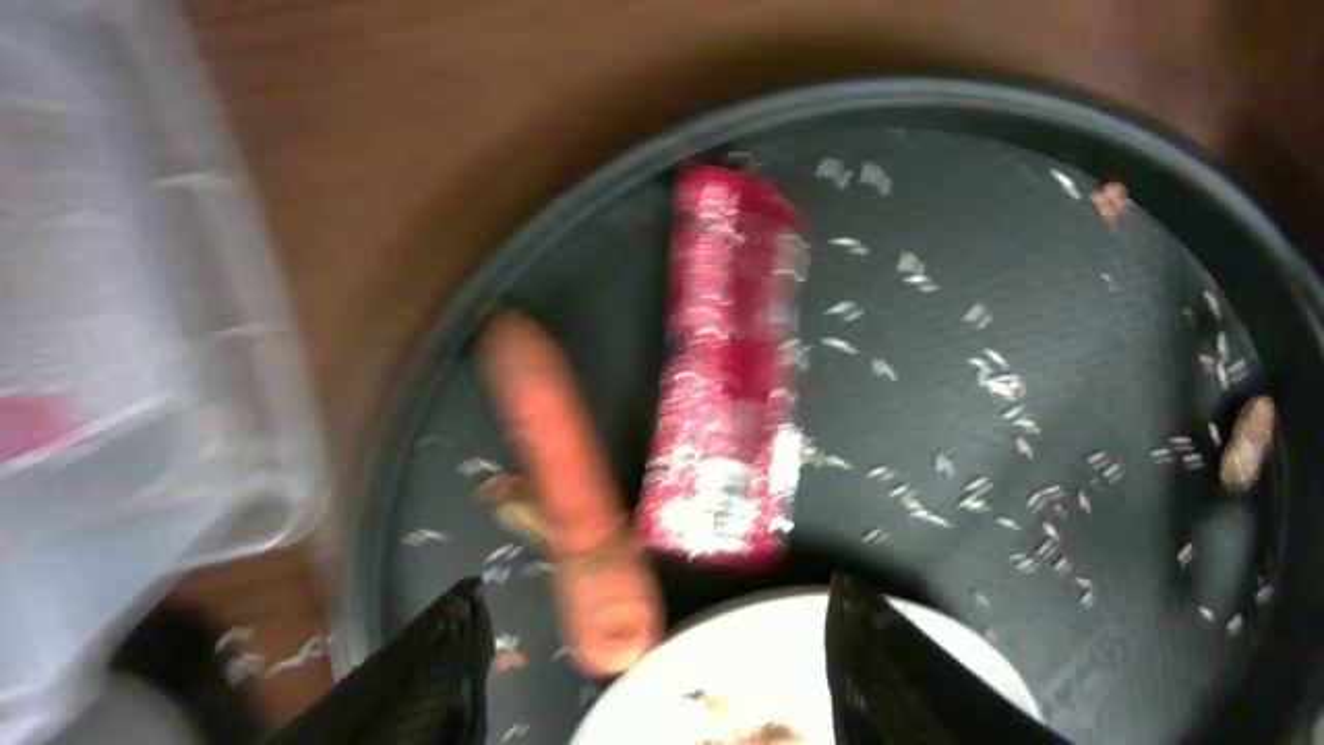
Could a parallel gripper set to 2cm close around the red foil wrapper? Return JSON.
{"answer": false}
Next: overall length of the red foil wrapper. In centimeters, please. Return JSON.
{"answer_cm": 12.3}
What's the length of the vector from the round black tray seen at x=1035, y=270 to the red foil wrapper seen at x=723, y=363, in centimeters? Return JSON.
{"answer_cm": 11.3}
